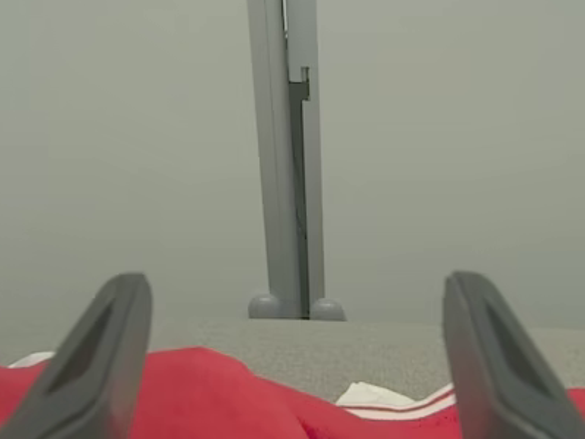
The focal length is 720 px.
Point (437, 135) sits 75.3 centimetres from the camera.
The actual distance between point (461, 219) and point (494, 364) is close to 70.7 centimetres.
Seen from the camera, of point (494, 364) and point (90, 78) the further one is point (90, 78).
